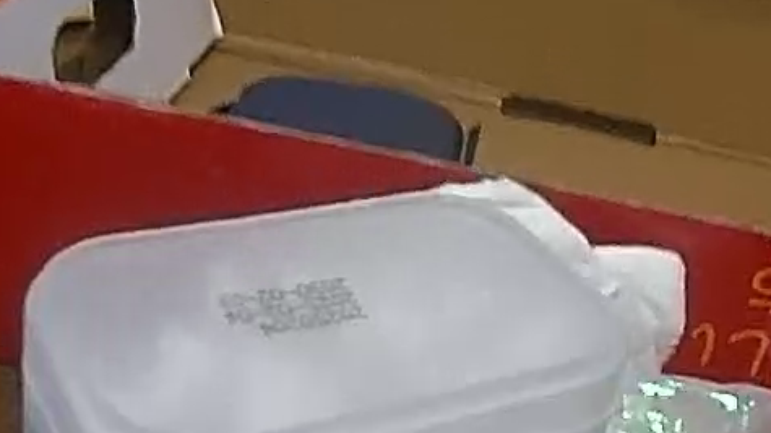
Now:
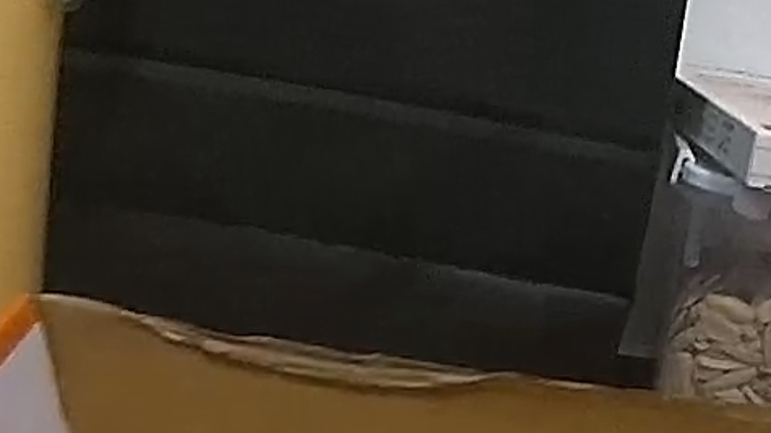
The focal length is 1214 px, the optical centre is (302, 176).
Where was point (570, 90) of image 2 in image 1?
out of view
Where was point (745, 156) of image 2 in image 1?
out of view
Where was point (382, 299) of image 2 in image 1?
out of view
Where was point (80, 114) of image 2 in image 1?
out of view
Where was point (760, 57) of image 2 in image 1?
out of view
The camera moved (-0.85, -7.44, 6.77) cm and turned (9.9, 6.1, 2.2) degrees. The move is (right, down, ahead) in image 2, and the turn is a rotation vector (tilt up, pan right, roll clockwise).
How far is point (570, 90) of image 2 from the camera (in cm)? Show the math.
Match in image 1: out of view, so can't triangulate
Estimated depth ~ 47.4 cm
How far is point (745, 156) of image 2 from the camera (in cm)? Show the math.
Match in image 1: out of view, so can't triangulate
Estimated depth ~ 42.3 cm
